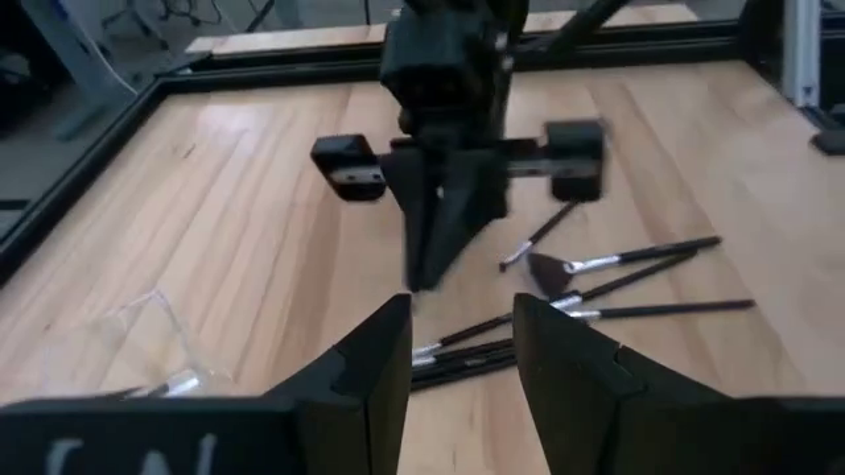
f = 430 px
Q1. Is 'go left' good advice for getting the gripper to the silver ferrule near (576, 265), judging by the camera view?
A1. No

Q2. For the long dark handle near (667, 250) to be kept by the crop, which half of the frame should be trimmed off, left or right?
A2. Left

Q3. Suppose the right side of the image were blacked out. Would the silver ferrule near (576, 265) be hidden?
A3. Yes

